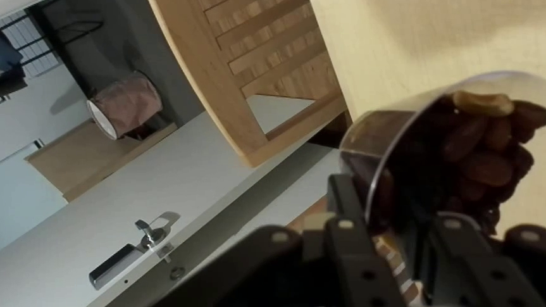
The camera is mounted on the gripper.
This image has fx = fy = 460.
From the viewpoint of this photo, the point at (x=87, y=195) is 226 cm away.
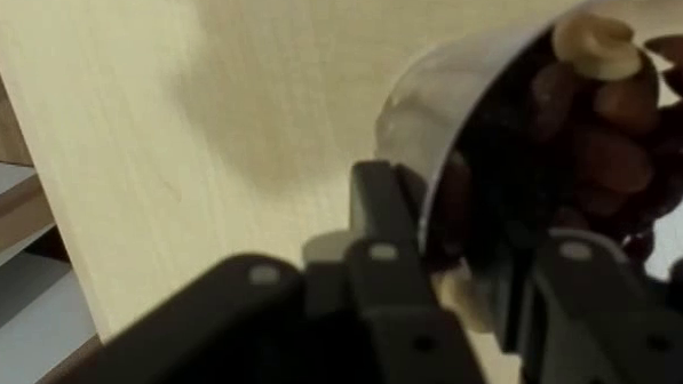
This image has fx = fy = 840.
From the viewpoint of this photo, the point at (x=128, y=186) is 48 cm away.
